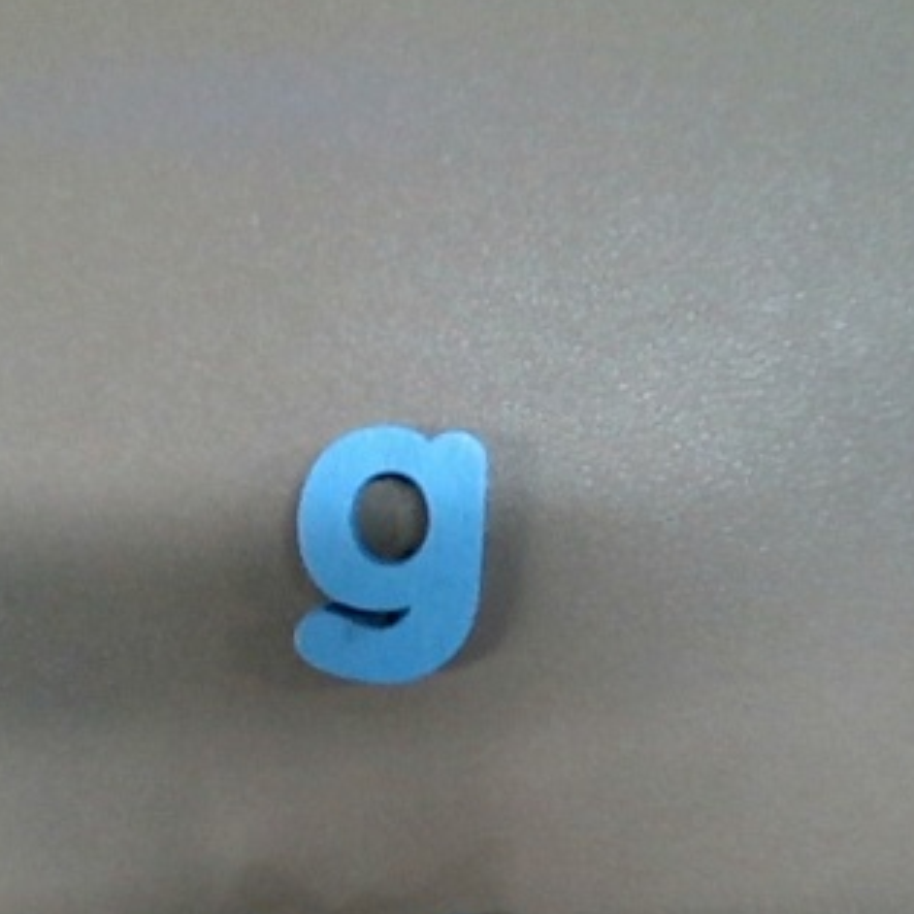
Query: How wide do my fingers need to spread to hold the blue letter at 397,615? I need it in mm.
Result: Approximately 22 millimeters.
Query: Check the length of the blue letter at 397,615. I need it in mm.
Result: Approximately 32 millimeters.
